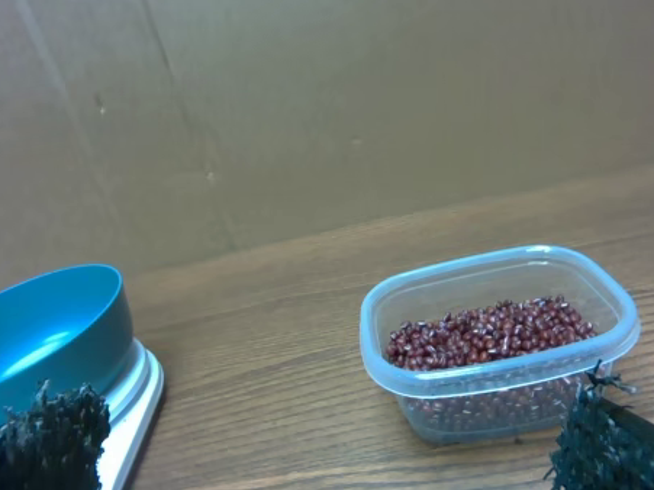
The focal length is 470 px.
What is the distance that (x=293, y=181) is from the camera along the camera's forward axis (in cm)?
60.9

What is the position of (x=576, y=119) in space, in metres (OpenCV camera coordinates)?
(0.305, -0.154, 0.565)

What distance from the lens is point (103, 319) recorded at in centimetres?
34.4

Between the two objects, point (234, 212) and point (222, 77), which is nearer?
point (222, 77)

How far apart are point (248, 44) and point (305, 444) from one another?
42.9 cm

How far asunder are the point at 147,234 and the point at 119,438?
1.163 feet

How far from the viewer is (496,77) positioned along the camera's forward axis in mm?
545

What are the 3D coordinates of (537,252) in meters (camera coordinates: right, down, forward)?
(0.150, 0.006, 0.331)

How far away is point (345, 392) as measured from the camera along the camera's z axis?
36.0 centimetres

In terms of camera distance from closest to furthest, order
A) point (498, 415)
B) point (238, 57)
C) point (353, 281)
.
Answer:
point (498, 415)
point (353, 281)
point (238, 57)

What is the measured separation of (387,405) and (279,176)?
1.159 feet

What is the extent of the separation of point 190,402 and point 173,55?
385mm

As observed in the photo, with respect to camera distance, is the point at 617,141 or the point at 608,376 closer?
the point at 608,376

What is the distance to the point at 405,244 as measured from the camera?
551 mm

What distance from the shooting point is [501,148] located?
0.584 metres

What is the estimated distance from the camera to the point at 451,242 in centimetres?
52.3

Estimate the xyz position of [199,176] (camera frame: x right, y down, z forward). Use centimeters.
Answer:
(-16.4, -8.9, 60.9)

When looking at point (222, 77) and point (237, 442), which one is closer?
point (237, 442)

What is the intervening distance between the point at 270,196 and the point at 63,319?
0.280 meters

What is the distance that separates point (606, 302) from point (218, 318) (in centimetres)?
36.7

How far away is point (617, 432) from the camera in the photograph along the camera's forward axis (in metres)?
0.080

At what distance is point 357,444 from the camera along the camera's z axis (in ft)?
1.031

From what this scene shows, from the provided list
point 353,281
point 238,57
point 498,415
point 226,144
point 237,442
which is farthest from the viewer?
point 226,144
